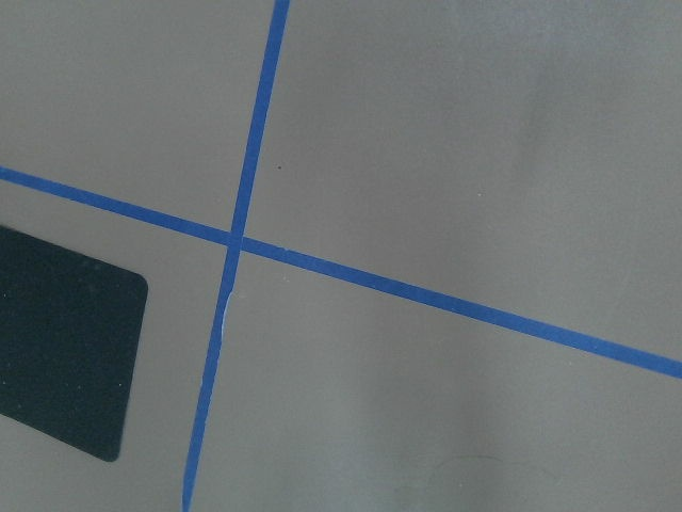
Please tell me the depth of the point at 133,387 as seen from the camera.
=> 38.5 cm
how far away is the point at 529,48 from the camera in this shot
=> 28.1 cm
Looking at this photo, what's the depth of the point at 584,81?
=> 27.8 cm
